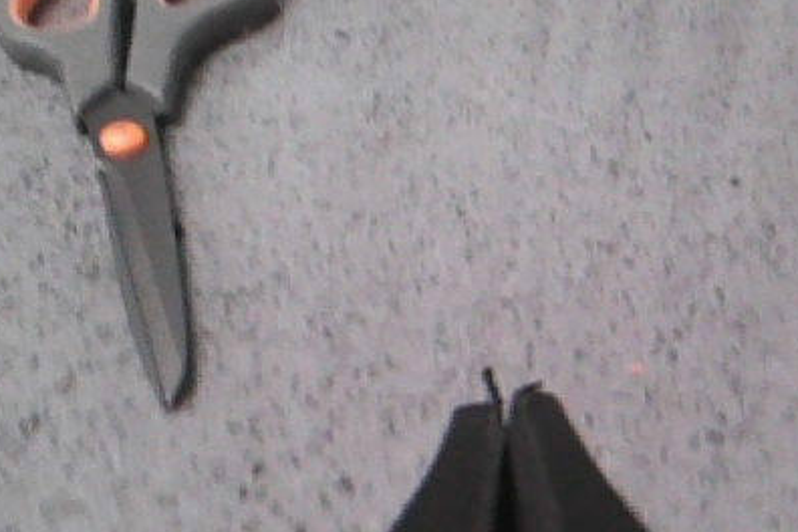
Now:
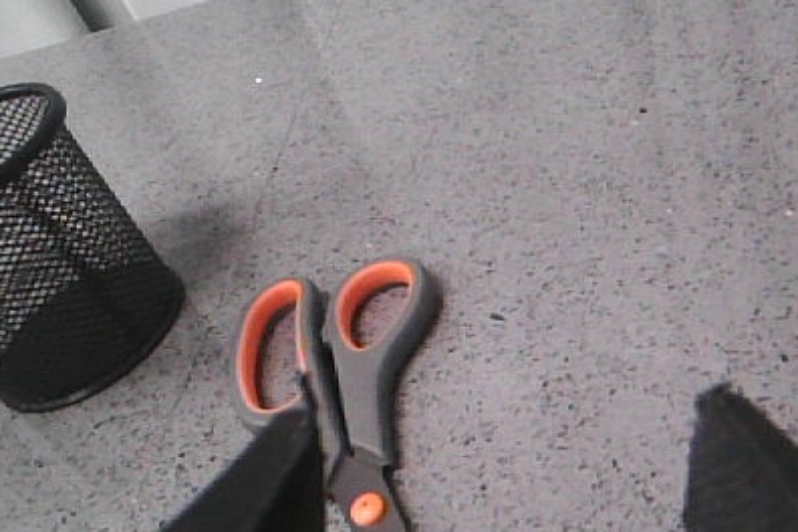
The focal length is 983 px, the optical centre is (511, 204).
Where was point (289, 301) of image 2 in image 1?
out of view
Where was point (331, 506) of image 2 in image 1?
[78, 135]
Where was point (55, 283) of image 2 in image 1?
out of view
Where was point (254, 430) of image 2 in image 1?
[10, 46]
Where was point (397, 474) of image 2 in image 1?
[172, 129]
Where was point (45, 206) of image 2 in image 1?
out of view
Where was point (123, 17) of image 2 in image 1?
out of view
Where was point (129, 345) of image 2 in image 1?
out of view
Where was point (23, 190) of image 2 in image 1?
out of view
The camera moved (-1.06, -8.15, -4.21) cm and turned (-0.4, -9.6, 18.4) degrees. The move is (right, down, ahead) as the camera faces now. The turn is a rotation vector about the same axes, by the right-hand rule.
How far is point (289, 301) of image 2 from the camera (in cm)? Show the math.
Match in image 1: out of view, so can't triangulate
Estimated depth ≈ 37.6 cm
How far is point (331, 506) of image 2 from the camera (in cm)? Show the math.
Match in image 1: (78, 135)
Lens distortion: small
With the camera's turn undone = (78, 135) rotated by (0.4, 9.6, -18.4) degrees = (260, 239)
Parallax in y = 239 - 506 = -267 px
Pixels from centre = 239 - 204 = 35 px
Depth = (focal length * move down - pixels from centre * move ahead) / parallax = (983 * (-8.15) - 35 * (-4.21)) / (-267) = (-8011.45 - (-147.35)) / (-267) = -7864.1 / (-267) = 29.5 cm
